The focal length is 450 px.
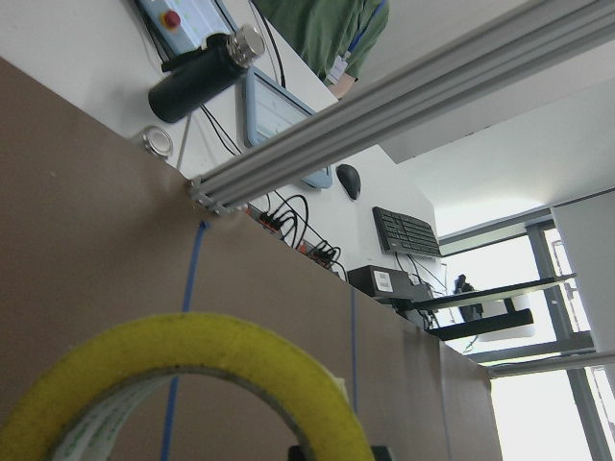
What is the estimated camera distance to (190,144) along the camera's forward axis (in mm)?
825

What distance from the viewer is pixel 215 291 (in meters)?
0.63

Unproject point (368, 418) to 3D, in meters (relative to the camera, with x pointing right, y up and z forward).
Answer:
(0.115, -0.351, 0.841)

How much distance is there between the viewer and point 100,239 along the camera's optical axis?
1.687 ft

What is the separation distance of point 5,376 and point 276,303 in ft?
1.29

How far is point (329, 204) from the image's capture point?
1.17m

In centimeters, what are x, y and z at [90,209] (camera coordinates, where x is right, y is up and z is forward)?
(-25.1, 2.6, 51.6)

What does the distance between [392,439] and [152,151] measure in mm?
703

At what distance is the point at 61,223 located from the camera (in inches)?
19.03

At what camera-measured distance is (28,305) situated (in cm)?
43.5

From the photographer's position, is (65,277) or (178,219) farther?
(178,219)

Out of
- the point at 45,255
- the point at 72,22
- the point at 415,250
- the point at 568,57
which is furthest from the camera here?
the point at 415,250

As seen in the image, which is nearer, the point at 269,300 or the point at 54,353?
the point at 54,353

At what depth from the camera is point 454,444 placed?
3.615 ft

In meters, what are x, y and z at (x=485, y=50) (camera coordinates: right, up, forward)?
(0.170, 0.174, 0.424)

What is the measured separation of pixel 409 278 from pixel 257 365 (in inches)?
47.90

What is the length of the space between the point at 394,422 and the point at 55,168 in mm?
769

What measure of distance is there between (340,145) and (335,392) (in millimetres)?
432

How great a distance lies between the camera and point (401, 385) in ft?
3.22

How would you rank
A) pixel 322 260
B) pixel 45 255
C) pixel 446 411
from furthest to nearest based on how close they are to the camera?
pixel 446 411 > pixel 322 260 > pixel 45 255

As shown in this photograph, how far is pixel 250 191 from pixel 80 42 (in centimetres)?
37.3

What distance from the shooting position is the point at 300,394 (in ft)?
0.40
